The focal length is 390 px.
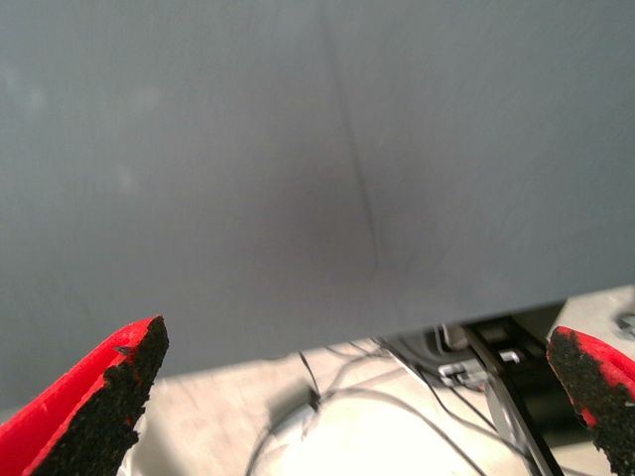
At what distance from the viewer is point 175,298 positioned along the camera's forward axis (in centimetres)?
33.3

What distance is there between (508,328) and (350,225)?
692 mm

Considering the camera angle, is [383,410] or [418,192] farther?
[383,410]

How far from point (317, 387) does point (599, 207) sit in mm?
1366

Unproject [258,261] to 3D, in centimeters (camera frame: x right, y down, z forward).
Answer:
(-5.4, 1.5, 32.1)

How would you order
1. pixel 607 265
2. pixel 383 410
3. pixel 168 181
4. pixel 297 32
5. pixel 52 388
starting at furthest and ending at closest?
pixel 383 410 > pixel 607 265 > pixel 168 181 > pixel 297 32 > pixel 52 388

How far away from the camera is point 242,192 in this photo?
29.7 cm

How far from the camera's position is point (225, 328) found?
13.65 inches

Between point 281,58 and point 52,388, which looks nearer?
point 52,388

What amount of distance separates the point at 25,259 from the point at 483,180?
37.4 centimetres

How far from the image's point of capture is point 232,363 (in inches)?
14.27

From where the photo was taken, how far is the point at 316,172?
0.291 meters

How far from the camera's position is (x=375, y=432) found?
1.605 m

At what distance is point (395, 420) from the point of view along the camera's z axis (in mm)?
1581

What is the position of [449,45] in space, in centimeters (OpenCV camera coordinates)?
(8.5, -13.3, 25.9)

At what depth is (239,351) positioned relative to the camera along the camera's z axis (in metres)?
0.357

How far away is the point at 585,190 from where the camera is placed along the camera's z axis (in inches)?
11.88

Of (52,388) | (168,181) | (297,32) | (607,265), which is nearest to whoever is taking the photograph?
(52,388)

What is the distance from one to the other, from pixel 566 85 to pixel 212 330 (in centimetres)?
33.9

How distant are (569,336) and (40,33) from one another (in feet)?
1.087

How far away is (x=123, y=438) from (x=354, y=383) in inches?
60.11

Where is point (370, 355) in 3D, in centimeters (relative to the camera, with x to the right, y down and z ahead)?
(17.4, 42.2, 145.2)

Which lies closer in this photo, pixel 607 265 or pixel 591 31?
pixel 591 31
